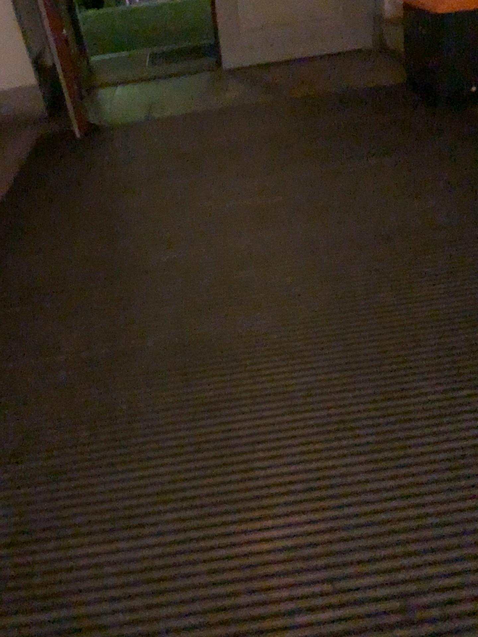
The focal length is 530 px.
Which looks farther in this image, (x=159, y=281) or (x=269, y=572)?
(x=159, y=281)

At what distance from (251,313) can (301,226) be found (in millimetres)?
745

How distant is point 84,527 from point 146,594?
29 centimetres

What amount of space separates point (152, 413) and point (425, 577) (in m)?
0.97

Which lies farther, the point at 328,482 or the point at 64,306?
the point at 64,306

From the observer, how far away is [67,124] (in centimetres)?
472

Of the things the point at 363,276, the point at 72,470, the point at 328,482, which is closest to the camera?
the point at 328,482

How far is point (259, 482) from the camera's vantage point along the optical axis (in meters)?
1.56

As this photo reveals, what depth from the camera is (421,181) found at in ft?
9.82

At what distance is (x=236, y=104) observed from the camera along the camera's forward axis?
4.56 m

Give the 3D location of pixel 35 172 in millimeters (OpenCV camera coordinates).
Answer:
(-1477, -1019, 3885)

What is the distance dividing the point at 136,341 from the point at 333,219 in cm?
125

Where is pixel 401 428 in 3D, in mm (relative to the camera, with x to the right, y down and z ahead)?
(506, 361, 1658)

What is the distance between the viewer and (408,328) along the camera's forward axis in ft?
6.62

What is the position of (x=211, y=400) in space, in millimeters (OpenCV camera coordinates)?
(-91, 309, 1852)

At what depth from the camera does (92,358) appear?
210cm

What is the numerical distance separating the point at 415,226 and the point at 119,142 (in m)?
2.56

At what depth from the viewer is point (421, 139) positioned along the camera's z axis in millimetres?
3486

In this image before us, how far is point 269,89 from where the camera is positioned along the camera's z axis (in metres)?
4.78

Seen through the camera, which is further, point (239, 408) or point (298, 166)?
point (298, 166)

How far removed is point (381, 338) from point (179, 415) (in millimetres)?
797

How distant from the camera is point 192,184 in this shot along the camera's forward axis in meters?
3.35

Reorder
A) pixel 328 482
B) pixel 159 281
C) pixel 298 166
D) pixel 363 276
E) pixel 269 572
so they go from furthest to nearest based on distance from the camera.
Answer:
pixel 298 166, pixel 159 281, pixel 363 276, pixel 328 482, pixel 269 572
